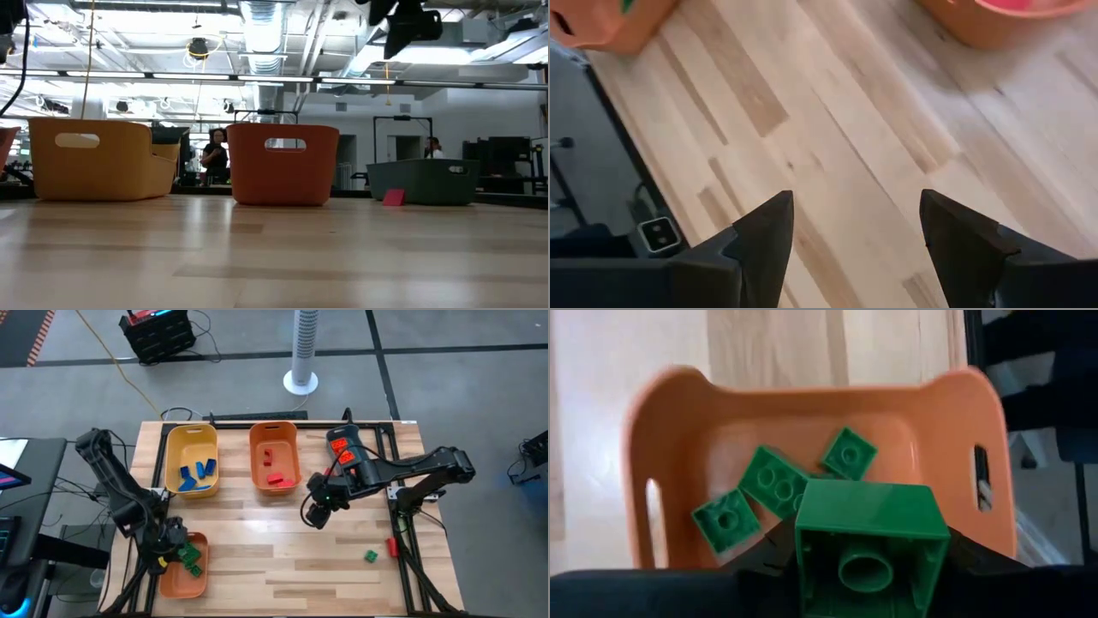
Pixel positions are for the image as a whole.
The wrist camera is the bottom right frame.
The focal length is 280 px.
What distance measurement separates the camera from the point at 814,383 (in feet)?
0.716

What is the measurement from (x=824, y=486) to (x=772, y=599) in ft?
0.118

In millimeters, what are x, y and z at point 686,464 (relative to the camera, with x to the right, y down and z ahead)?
(-89, -2, 176)

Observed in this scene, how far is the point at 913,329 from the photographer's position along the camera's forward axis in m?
0.248

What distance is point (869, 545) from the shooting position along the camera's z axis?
72mm

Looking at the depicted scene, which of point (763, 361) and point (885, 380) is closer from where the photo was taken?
point (763, 361)

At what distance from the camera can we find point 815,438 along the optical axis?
8.35 inches

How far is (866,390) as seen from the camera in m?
0.176

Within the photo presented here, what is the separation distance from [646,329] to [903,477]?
218 mm

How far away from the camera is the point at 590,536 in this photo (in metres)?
0.172

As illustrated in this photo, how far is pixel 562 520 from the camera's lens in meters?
0.168

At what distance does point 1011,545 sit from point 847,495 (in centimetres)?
15.1

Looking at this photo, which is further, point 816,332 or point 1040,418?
point 1040,418

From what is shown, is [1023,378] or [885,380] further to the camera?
[1023,378]

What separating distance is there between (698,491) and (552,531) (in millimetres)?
85

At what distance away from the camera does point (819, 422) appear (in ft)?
0.697

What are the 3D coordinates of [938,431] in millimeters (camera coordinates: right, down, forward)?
(85, -27, 211)
